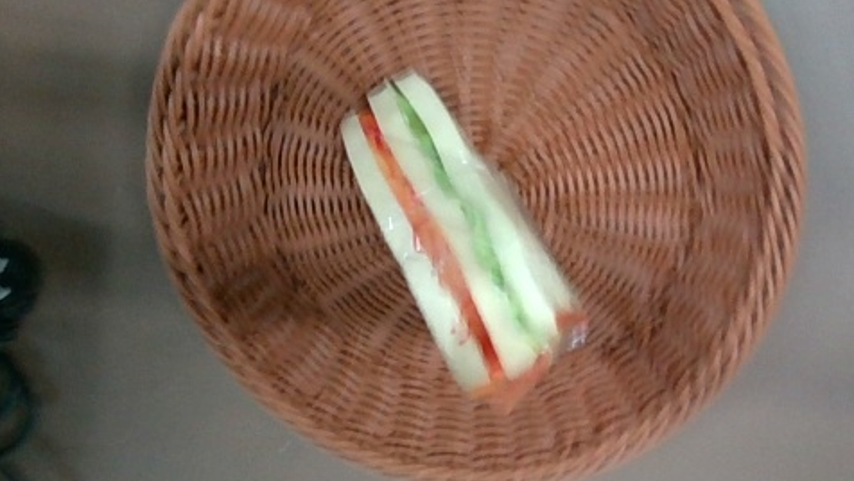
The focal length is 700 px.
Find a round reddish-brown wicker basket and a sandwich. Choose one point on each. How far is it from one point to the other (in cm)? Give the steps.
Round reddish-brown wicker basket: at (657, 63), depth ≈ 32.7 cm
Sandwich: at (461, 257), depth ≈ 27.0 cm
Gap in the image plane ≈ 12.8 cm
Depth gap = 32.7 − 27.0 = 5.7 cm
Total distance = √(gap in the image plane² + depth gap²) = √(12.8² + 5.7²) = 14.0 cm
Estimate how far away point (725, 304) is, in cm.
32.9
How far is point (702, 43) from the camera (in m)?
0.30
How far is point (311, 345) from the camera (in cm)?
36.8
